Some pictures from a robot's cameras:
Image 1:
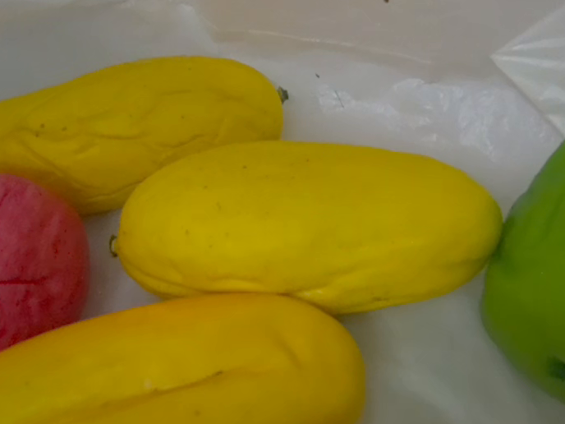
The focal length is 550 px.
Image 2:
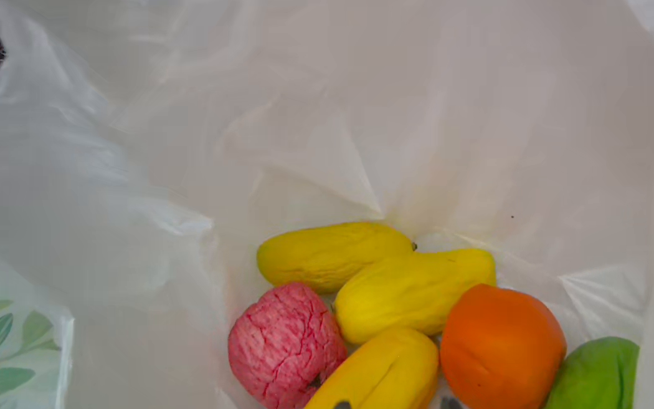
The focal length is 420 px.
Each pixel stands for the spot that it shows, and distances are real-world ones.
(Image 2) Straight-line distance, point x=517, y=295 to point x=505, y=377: 5.0 centimeters.
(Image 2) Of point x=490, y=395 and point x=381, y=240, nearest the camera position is point x=490, y=395.
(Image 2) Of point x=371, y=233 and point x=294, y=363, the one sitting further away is point x=371, y=233.
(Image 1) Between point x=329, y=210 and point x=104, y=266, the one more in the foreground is point x=329, y=210.
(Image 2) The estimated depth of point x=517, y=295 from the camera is 25.4 centimeters.
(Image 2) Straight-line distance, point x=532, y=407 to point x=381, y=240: 15.2 centimeters.
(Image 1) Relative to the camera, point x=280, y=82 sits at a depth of 26.6 centimeters.
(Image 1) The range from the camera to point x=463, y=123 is 23.9 centimeters.
